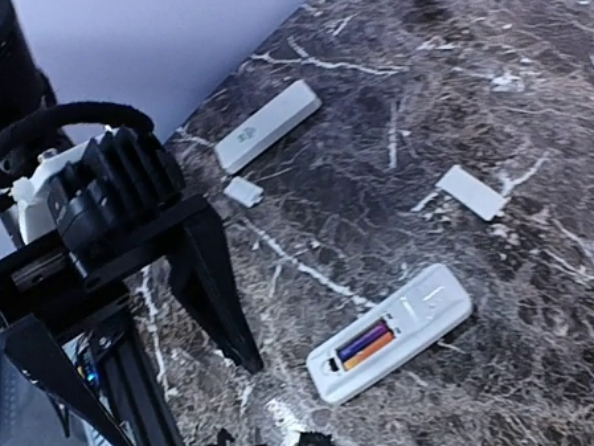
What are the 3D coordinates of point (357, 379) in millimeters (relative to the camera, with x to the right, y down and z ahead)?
(46, 113, 316)

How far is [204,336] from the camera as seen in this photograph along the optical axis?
0.438m

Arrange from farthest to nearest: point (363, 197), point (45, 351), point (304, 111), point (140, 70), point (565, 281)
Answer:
point (140, 70) → point (304, 111) → point (363, 197) → point (565, 281) → point (45, 351)

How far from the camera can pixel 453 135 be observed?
397 mm

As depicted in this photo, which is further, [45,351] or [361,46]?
[361,46]

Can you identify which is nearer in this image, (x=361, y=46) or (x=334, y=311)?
(x=334, y=311)

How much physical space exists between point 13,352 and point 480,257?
1.020 ft

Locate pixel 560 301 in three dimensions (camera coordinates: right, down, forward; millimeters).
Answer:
(185, 53, 279)

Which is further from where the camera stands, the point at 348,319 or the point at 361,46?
the point at 361,46

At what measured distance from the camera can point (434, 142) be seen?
40.6 centimetres

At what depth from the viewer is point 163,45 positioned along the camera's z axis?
0.627 m

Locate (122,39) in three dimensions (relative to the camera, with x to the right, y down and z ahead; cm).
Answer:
(-25.0, -27.1, 59.1)

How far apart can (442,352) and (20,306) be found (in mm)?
273

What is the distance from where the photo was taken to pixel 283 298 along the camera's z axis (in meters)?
0.411

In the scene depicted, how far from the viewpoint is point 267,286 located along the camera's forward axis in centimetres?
42.7

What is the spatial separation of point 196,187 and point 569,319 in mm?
451

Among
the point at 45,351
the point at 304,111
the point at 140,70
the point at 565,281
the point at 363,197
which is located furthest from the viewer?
the point at 140,70

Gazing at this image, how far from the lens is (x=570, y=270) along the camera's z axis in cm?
28.5

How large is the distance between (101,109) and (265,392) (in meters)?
0.278

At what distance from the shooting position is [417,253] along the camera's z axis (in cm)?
36.1

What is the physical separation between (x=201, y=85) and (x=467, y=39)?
0.415m

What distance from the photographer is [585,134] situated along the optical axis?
1.059 feet

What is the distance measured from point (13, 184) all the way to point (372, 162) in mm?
326
